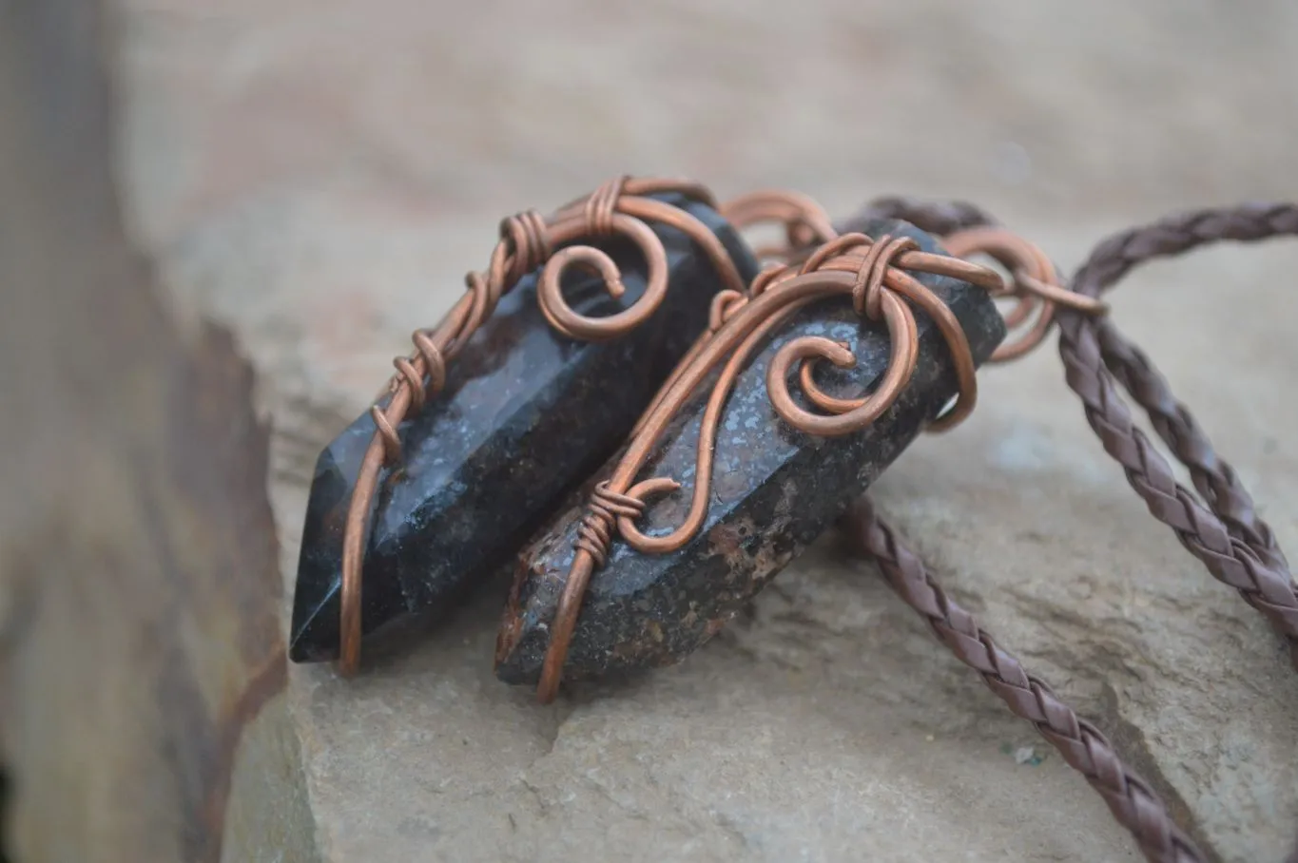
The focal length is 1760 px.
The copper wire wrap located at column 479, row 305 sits 13 centimetres from the camera.
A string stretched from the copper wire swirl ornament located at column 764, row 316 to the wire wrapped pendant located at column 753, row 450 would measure 1 centimetre.
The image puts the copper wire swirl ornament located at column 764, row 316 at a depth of 12 centimetres.
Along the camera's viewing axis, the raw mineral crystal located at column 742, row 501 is 12 centimetres out.
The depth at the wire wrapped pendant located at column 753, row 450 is 12 centimetres.
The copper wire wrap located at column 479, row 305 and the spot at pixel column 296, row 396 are 3 centimetres apart.
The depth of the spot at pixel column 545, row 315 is 13 centimetres.
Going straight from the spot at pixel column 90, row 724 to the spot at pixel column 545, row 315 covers 7 centimetres.
